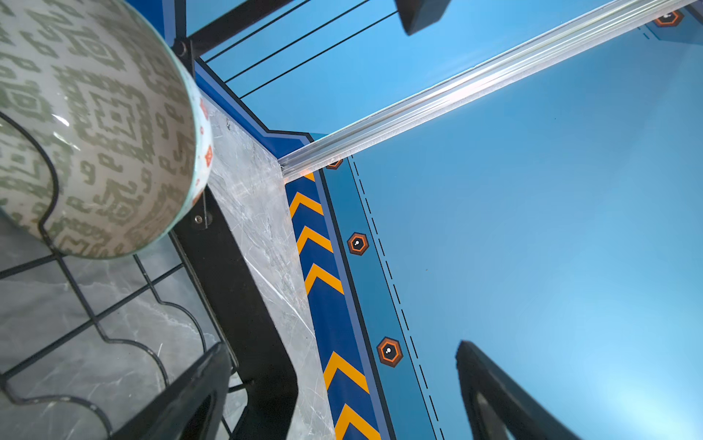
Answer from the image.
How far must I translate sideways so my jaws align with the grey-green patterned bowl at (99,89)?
left 0.148 m

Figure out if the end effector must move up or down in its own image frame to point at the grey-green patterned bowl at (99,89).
up

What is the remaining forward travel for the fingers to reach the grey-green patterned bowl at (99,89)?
0.099 m

